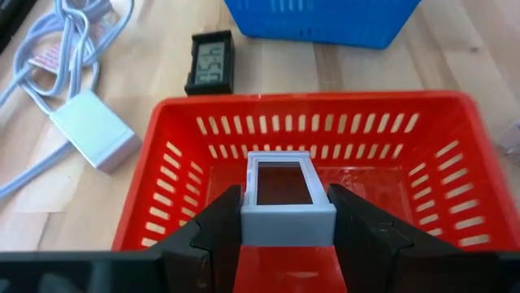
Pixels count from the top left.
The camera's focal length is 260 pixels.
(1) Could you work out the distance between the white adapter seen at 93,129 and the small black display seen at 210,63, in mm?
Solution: About 99 mm, straight-line.
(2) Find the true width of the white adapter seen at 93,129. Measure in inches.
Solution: I'd put it at 1.3 in.
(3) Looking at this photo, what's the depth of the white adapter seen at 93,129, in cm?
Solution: That's 18.6 cm.
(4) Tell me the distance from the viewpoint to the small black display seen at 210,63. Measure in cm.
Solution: Roughly 21.0 cm from the viewpoint.
